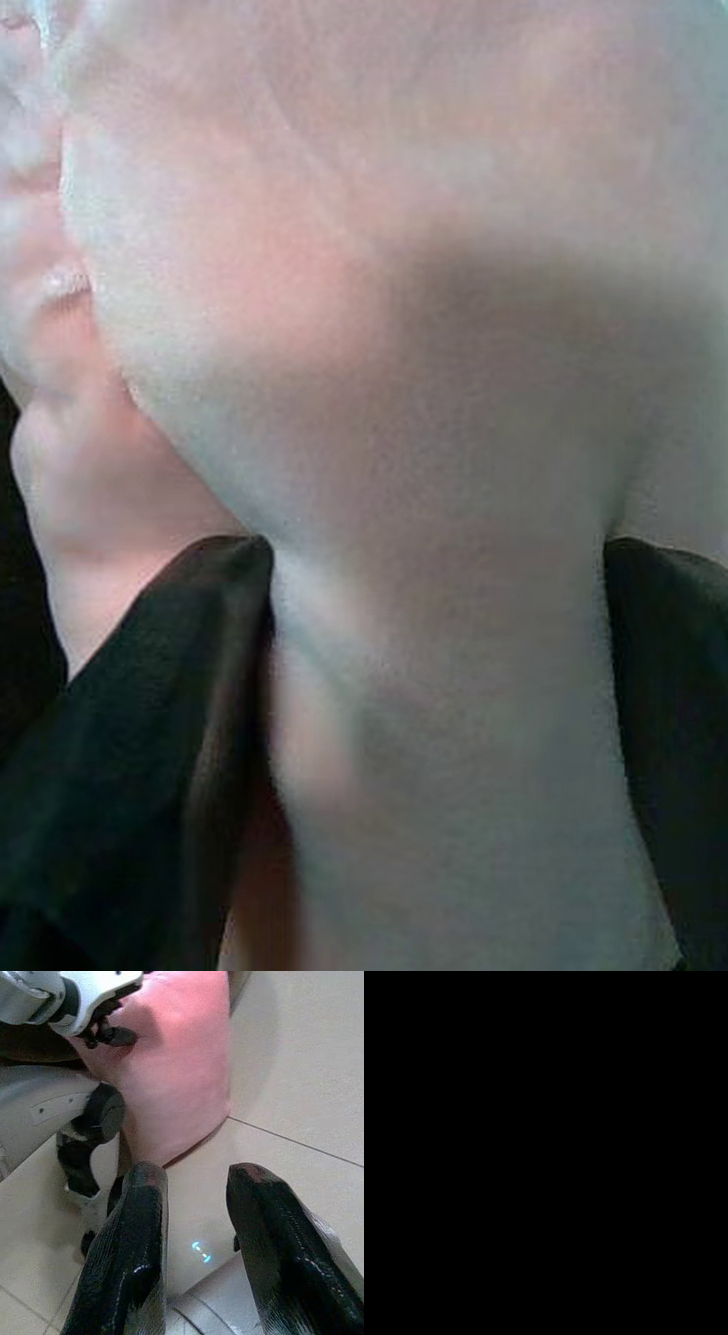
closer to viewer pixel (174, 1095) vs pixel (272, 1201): pixel (272, 1201)
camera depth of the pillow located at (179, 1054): 45.3 cm
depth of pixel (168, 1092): 48.1 cm
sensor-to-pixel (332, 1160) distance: 64.3 cm
